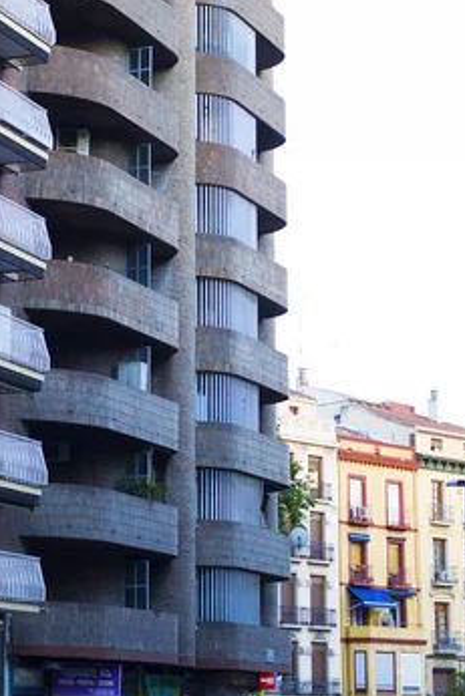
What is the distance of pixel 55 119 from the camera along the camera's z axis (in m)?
49.1

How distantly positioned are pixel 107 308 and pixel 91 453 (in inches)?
171

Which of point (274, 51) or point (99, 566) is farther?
point (274, 51)

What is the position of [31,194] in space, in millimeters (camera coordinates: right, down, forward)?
(-4982, -3809, 46164)

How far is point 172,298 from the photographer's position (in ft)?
167

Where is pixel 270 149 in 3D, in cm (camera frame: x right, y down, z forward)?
(125, -646, 6088)

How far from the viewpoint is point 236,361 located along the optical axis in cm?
5397

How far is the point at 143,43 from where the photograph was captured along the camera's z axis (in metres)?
51.4

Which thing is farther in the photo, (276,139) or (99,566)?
(276,139)

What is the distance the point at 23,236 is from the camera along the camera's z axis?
43210 millimetres

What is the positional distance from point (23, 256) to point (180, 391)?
971 centimetres

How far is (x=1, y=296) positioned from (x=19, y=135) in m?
4.01

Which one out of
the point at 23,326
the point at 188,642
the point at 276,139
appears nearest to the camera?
the point at 23,326

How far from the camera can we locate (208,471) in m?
53.2

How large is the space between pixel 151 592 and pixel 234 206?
12.0 metres

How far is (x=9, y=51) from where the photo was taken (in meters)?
44.5

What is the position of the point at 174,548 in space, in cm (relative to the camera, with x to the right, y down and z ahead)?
(-153, 524, 4922)

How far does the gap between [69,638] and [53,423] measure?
519 cm

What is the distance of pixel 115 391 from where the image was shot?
46.6 m

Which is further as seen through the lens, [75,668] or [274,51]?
[274,51]

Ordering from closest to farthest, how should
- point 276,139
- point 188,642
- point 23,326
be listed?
point 23,326 < point 188,642 < point 276,139

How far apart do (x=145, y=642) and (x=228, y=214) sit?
45.2ft

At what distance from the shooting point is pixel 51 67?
4695 centimetres
